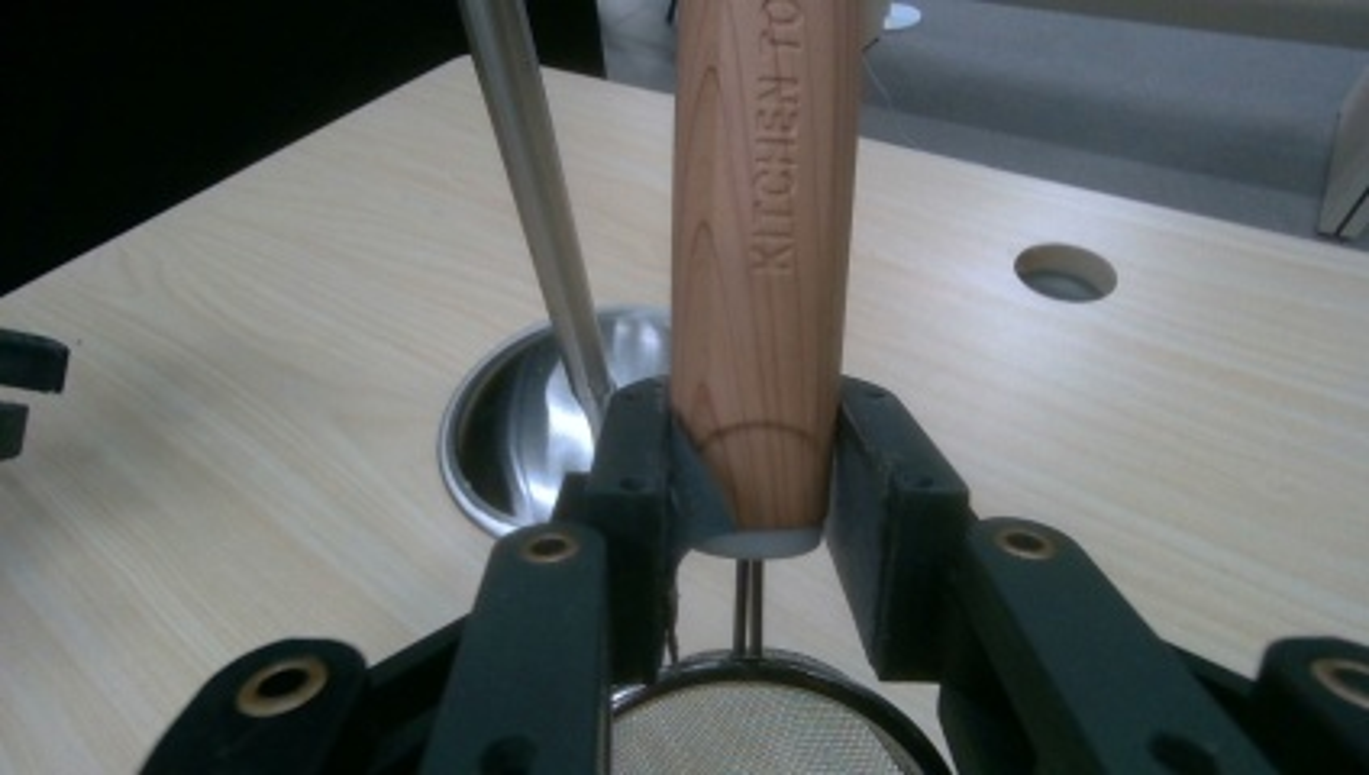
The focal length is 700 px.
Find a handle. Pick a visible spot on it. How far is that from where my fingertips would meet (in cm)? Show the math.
Where the fingertips would meet: at (738, 428), depth ≈ 11.2 cm
Handle: at (760, 243), depth ≈ 8.8 cm
Forward = object depth - fingertip depth = 8.8 - 11.2 = -2.4 cm
Right of the fingertips ≈ 0.1 cm
Down from the fingertips ≈ -2.5 cm
Straight-line distance = √(forward² + right² + down²) = √((-2.4)² + 0.1² + (-2.5)²) = 3.5 cm
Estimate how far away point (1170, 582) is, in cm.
24.8
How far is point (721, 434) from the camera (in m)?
0.093
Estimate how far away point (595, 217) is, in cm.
43.9
